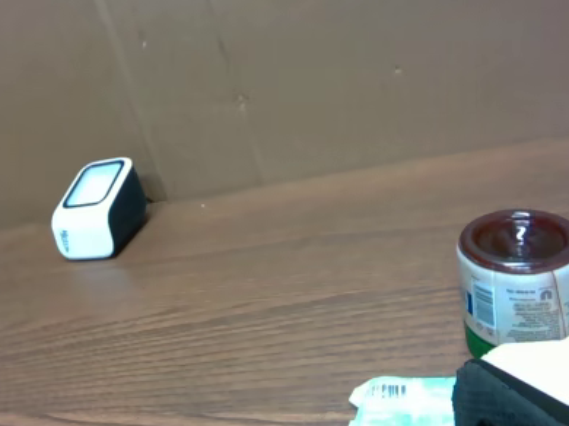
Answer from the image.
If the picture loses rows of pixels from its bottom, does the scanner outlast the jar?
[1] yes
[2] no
1
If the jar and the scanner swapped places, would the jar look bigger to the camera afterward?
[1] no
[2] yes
1
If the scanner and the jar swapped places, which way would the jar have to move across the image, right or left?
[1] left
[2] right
1
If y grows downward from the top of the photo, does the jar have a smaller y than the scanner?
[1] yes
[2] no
2
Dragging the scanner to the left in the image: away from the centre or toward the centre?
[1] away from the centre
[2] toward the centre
1
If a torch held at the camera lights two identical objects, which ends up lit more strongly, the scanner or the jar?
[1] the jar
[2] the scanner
1
